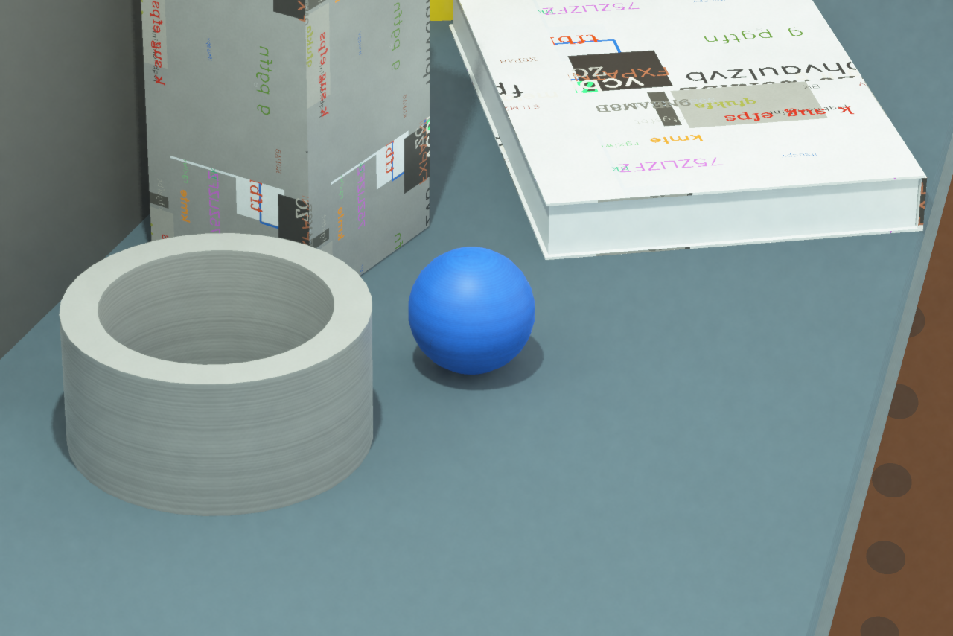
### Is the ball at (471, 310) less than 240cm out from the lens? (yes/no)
yes

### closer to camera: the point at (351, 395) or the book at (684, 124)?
the point at (351, 395)

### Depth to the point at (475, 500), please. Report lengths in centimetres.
roughly 108.3cm

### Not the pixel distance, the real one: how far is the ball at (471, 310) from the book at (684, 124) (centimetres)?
roughly 17.9cm

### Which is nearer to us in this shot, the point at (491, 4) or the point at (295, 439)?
the point at (295, 439)

